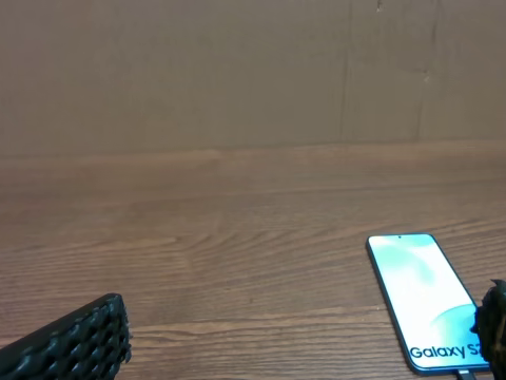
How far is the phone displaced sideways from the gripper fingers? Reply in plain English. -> The left/right displacement of the phone relative to the tool tip is 4.7 inches right.
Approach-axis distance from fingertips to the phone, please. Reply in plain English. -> The approach depth from the fingertips to the phone is about 6.3 inches.
